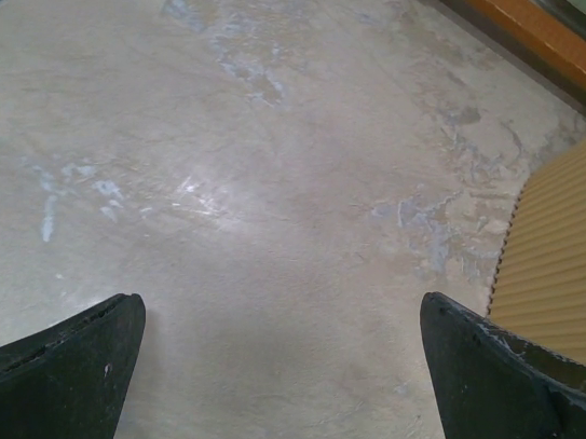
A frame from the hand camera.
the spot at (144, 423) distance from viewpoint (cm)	17
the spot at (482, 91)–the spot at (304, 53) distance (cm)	10
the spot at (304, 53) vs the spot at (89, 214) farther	spot at (304, 53)
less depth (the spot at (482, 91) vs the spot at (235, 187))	spot at (235, 187)
